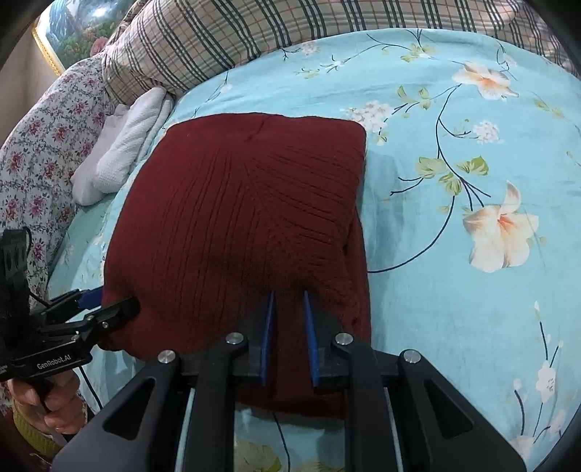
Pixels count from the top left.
Can you tell how far the spot at pixel (x=238, y=117) is from the camera? Don't use digits. Two hundred twelve millimetres
Which is further into the scene, the spot at pixel (x=299, y=171) or the spot at pixel (x=237, y=141)? The spot at pixel (x=237, y=141)
what is distance of the spot at pixel (x=187, y=74) to the camera
Don't use digits. Three hundred ninety millimetres
How far is the spot at pixel (x=299, y=171) from the spot at pixel (x=237, y=141)? Don't use digits. Seventy millimetres
Depth-wise, the spot at pixel (x=314, y=105) or the spot at pixel (x=178, y=113): which comes first? The spot at pixel (x=314, y=105)
how far the spot at pixel (x=353, y=131) from the spot at pixel (x=238, y=117)
Don't use digits. One hundred twenty-six millimetres
